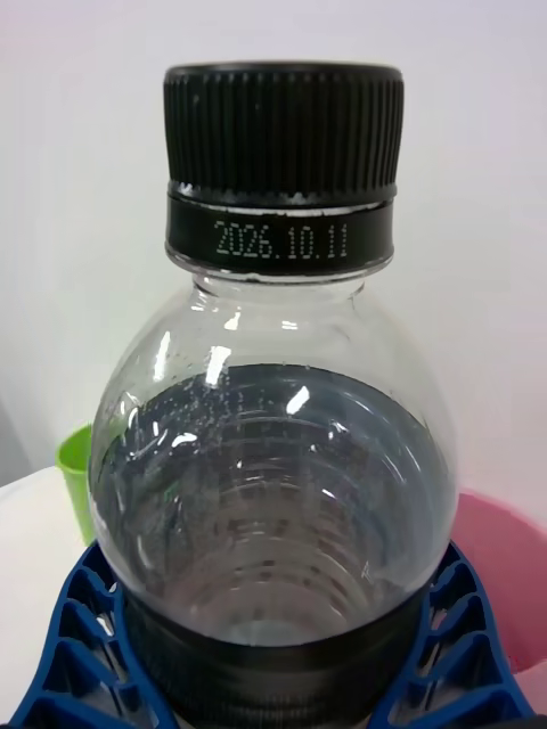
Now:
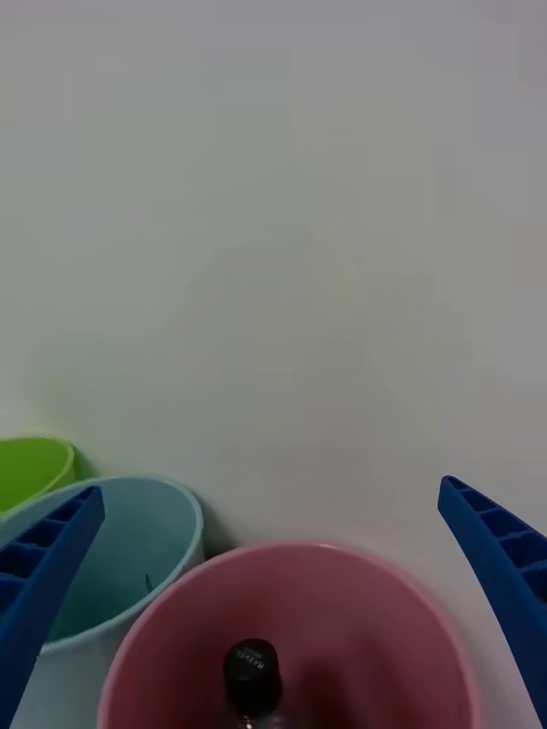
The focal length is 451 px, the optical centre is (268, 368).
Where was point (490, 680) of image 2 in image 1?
out of view
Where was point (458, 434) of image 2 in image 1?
out of view
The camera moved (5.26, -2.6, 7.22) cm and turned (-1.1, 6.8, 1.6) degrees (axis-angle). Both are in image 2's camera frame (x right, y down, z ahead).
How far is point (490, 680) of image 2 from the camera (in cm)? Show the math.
Match in image 1: out of view, so can't triangulate
Estimated depth ≈ 24.9 cm
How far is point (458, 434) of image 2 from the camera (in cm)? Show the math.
Match in image 1: out of view, so can't triangulate
Estimated depth ≈ 21.7 cm
